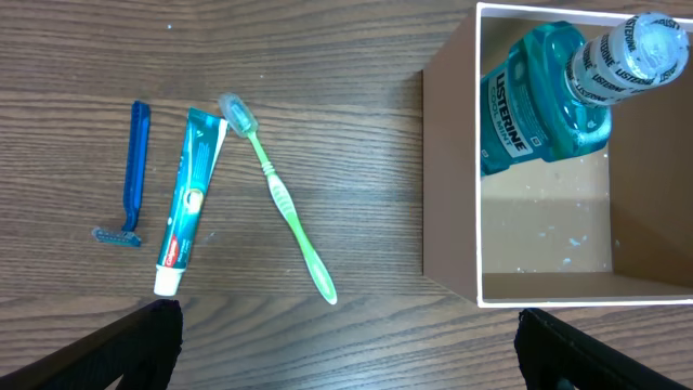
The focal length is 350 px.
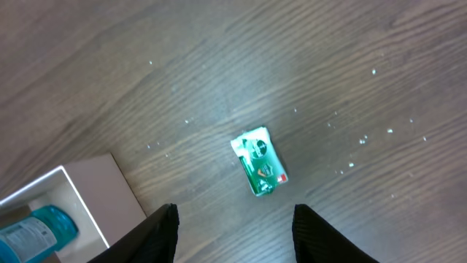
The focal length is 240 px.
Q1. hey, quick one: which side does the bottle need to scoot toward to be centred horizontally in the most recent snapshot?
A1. Right.

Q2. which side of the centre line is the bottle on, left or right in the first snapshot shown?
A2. Right.

